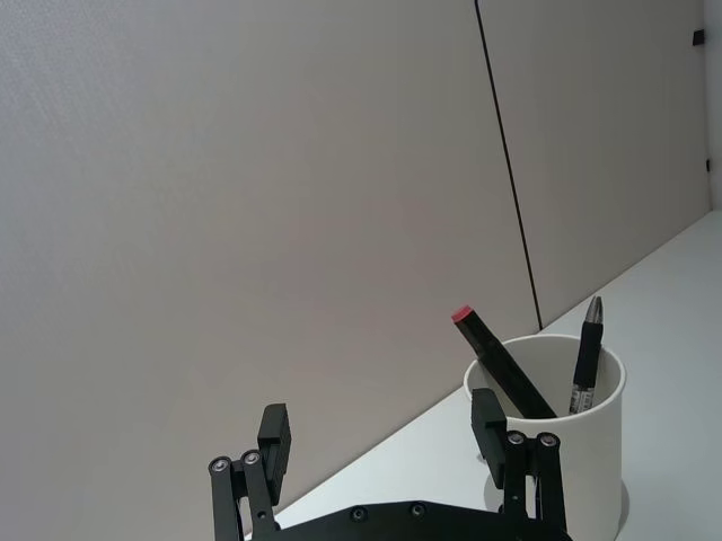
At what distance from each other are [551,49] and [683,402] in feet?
1.18

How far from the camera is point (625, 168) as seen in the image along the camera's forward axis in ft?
1.82

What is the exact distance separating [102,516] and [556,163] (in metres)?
0.51

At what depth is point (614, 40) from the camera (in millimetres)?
516

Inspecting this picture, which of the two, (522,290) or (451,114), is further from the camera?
(522,290)

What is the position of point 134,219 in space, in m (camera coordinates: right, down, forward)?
(-0.146, -0.029, 0.284)

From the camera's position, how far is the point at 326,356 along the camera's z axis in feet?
1.20

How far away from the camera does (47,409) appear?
0.27m

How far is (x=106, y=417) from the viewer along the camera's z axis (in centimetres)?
28.5

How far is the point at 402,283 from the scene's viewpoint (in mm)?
396

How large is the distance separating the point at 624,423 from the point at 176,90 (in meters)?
0.41

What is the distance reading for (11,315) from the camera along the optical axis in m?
0.26

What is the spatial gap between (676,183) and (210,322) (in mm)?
652

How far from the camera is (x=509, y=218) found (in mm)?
457

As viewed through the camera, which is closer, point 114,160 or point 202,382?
point 114,160

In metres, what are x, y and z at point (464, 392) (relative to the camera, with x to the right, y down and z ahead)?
(0.102, 0.130, 0.448)

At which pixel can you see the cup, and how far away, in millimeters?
(570,452), 226 millimeters

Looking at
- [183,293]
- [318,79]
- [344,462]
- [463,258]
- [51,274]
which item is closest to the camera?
[51,274]
